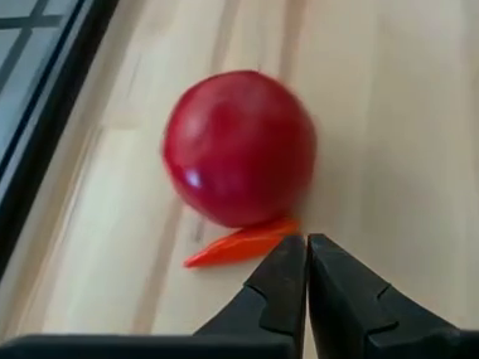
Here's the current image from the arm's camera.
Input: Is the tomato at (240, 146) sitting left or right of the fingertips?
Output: Left, as far as I can tell.
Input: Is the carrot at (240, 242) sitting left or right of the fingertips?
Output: Left, as far as I can tell.
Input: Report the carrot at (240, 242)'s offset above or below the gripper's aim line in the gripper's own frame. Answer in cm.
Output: Shift 3.4 centimeters down.
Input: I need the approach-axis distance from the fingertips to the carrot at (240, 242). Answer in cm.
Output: 7.0 centimeters more.
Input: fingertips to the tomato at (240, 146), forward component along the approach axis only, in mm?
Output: Looks like 56 millimeters.
